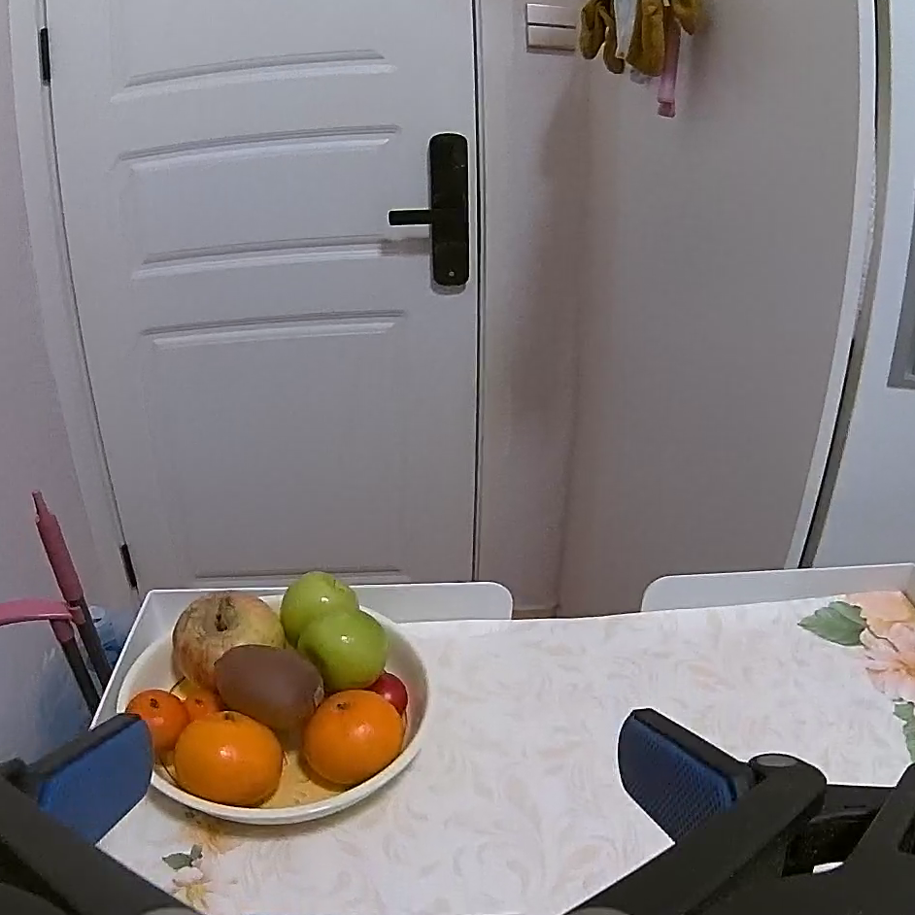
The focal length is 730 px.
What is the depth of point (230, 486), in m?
1.442
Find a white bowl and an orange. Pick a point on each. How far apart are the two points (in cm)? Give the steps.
White bowl: pixel (285, 807), depth: about 36.0 cm
Orange: pixel (355, 732), depth: about 38.7 cm
Gap in the image plane: about 5.0 cm
Depth gap = 38.7 - 36.0 = 2.7 cm
Straight-line distance = sqrt(gap in the image plane^2 + depth gap^2) = sqrt(5.0^2 + 2.7^2) = 5.7 cm
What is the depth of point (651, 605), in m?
0.535
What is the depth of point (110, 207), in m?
1.139
